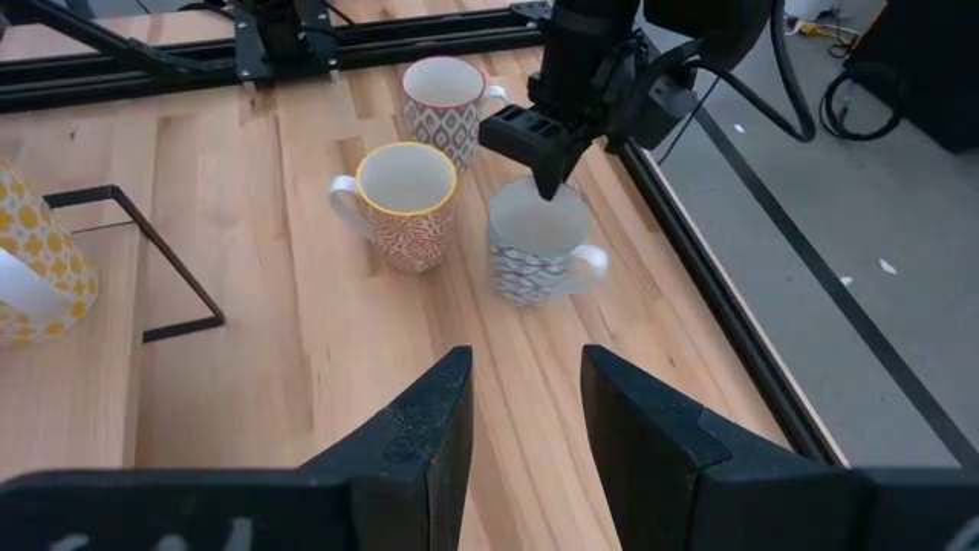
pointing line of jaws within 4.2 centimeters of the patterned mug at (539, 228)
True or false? false
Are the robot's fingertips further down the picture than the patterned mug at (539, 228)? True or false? True.
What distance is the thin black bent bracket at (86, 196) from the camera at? Depth: 30.2 centimeters.
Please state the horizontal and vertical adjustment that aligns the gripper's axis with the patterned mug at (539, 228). To line the gripper up with the patterned mug at (539, 228) in its own frame, it should move 3.1 centimeters to the right and 4.6 centimeters down.
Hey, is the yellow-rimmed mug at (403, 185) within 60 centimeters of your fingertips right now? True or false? true
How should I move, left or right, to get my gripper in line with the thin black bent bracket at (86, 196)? Left, no doubt.
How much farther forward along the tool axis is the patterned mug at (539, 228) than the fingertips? The patterned mug at (539, 228): 29.7 centimeters.
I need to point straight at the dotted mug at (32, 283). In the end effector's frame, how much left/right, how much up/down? Aligning the claw with the dotted mug at (32, 283) in the tool frame takes 21.5 centimeters to the left and 2.3 centimeters down.
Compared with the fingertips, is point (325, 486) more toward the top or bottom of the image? Point (325, 486) is closer to the bottom edge than the fingertips.
